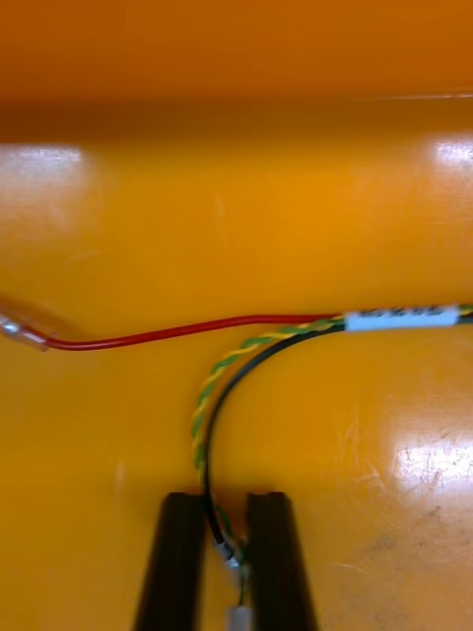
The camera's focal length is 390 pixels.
Q: Give me the range from the camera to point (168, 473). A rough figure will do.
A: 10 cm.
Q: What's the 3D distance point (345, 306) to point (168, 473)? A rough figure will do.
A: ~6 cm
Q: Has point (158, 396) got more than 15 cm of space between it and the camera? Answer yes or no.
A: no
Q: I'd like to know the distance between point (414, 132) and point (103, 433). A rough figure will do.
A: About 10 cm, straight-line.
Q: More than 6 cm between the camera and point (260, 488)? Answer yes or no.
A: yes
